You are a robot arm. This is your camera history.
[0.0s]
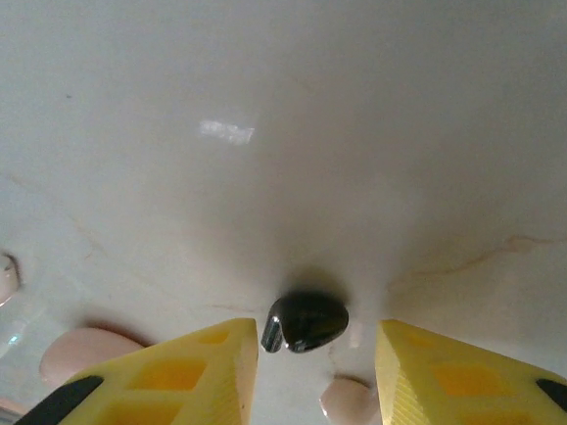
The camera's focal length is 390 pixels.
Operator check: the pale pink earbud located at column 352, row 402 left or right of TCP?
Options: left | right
right
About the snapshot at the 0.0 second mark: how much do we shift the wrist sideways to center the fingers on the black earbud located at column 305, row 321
left: 0.3 centimeters
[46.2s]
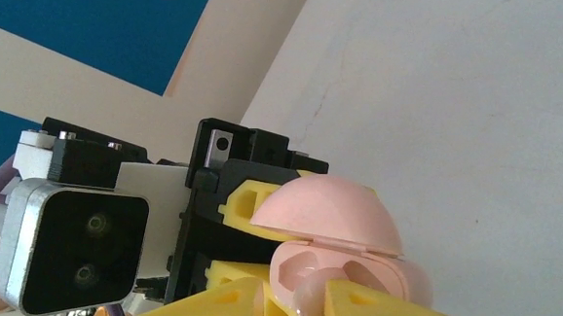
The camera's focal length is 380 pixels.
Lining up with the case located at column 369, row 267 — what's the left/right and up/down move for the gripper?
right: 1.9 centimeters, up: 0.3 centimeters
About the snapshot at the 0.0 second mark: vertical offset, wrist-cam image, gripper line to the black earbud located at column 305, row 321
up: 0.5 centimeters
